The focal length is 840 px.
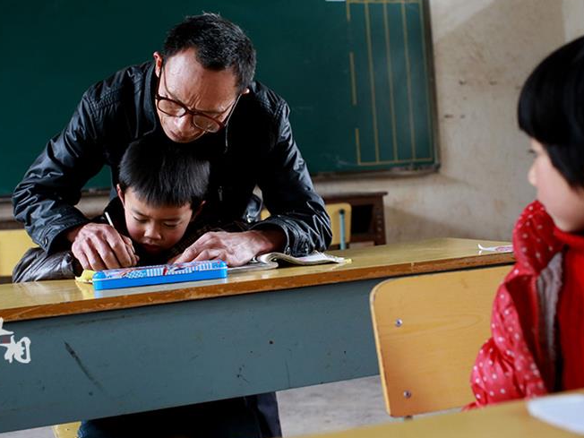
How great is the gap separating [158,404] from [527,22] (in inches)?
155

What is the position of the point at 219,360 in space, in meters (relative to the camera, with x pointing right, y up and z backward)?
(-0.14, -0.27, -1.61)

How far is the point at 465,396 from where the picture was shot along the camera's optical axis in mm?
1276

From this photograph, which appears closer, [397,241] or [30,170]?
[30,170]

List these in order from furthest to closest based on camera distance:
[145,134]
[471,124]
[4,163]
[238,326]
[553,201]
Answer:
1. [471,124]
2. [4,163]
3. [145,134]
4. [238,326]
5. [553,201]

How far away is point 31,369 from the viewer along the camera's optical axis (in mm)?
1497

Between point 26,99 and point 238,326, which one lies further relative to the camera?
point 26,99

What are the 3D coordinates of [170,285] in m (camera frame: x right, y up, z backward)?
(-0.24, -0.13, -1.66)

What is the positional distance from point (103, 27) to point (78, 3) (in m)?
0.16

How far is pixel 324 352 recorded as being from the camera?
1.67 m

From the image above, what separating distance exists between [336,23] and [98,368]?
10.6 ft

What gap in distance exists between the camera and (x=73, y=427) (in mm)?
1840

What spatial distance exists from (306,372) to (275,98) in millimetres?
859

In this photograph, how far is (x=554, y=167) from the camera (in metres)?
0.87

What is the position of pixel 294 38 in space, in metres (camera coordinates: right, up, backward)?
(0.01, 0.93, -4.37)

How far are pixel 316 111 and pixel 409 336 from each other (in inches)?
128

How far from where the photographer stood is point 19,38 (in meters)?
4.01

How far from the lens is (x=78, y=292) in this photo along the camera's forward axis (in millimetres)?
1648

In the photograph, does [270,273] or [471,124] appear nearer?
[270,273]

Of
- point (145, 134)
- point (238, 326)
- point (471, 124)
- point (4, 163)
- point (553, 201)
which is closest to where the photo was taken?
point (553, 201)

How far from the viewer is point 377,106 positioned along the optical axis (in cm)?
449

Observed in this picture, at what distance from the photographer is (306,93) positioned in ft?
14.4

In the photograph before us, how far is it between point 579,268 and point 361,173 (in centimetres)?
353
